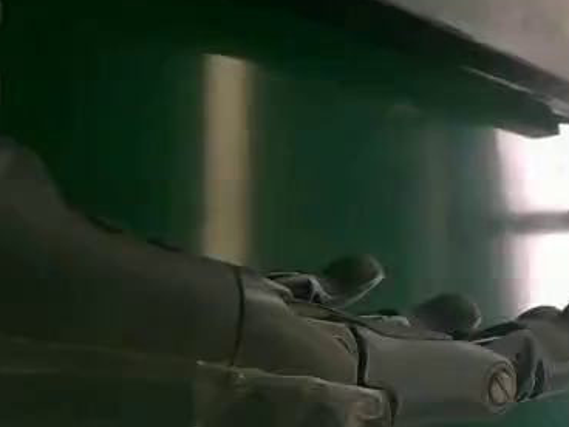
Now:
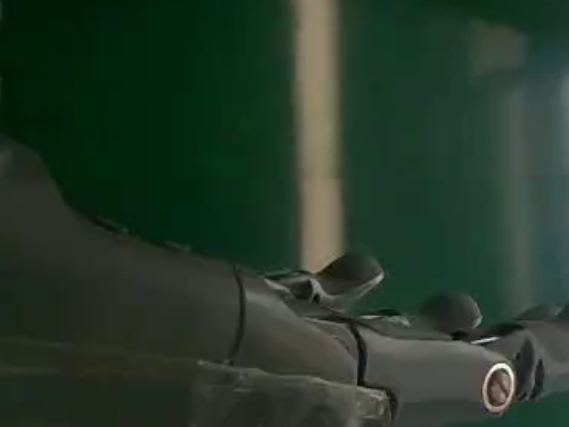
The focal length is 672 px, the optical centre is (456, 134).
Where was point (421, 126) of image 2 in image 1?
[280, 211]
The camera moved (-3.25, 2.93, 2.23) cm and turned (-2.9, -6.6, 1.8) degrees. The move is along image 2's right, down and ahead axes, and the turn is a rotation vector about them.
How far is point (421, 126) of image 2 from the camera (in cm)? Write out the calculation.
Same point in image 1: (280, 211)
Lens distortion: small
Corrected for the turn = (280, 211) rotated by (2.9, 6.6, -1.8) degrees = (363, 179)
Parallax in x = 363 − 421 = -58 px
Pixels from centre = 363 − 456 = -93 px
Depth = (focal length × move right − pixels from centre × move ahead) ÷ parallax = (672 × (-3.25) − (-93) × 2.23) ÷ (-58) = (-2184 − (-207.39)) ÷ (-58) = -1976.61 ÷ (-58) = 34.1 cm
